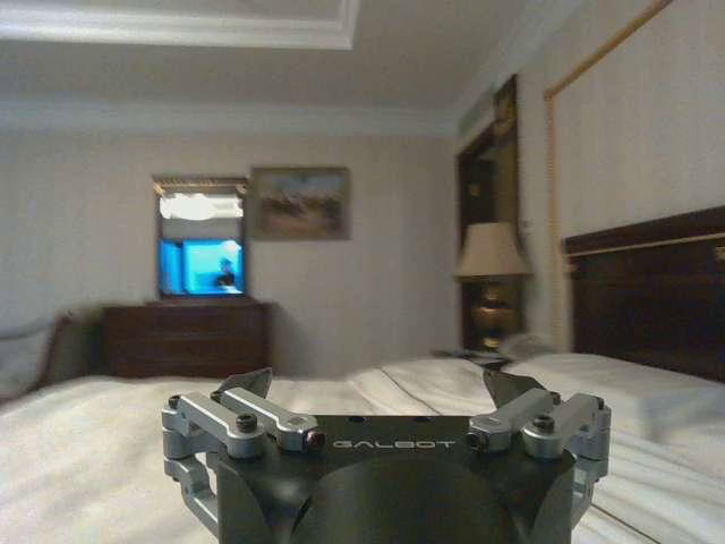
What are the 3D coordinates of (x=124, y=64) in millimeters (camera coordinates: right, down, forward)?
(-1552, -1407, 2927)

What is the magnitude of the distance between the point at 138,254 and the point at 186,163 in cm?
83.4

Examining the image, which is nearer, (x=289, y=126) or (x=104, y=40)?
(x=104, y=40)

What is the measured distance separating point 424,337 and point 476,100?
6.362 ft

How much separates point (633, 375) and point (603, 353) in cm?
44.7

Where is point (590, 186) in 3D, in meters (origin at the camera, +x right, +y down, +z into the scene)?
(1.048, -0.399, 1.981)

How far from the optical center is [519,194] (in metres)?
2.676

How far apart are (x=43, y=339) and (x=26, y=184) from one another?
1.443m

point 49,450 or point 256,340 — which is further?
point 256,340

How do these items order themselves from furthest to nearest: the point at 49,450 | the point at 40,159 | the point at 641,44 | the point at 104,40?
the point at 40,159 > the point at 104,40 > the point at 641,44 > the point at 49,450

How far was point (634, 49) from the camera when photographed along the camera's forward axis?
1.694 m

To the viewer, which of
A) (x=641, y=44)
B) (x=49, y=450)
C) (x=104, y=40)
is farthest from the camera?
(x=104, y=40)

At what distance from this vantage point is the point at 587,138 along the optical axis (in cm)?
199.7

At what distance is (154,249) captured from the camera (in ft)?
11.757

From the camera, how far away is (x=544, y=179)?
238.1cm

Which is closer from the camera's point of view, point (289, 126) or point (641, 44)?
point (641, 44)

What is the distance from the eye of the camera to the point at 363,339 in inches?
147.27

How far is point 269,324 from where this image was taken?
3186 mm

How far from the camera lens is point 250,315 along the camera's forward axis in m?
3.157

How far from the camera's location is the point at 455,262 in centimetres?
384.1

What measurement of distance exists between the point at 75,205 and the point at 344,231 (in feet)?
7.145

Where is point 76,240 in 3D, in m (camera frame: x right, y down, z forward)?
(-2.248, -0.276, 3.525)

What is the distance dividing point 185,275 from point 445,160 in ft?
7.908
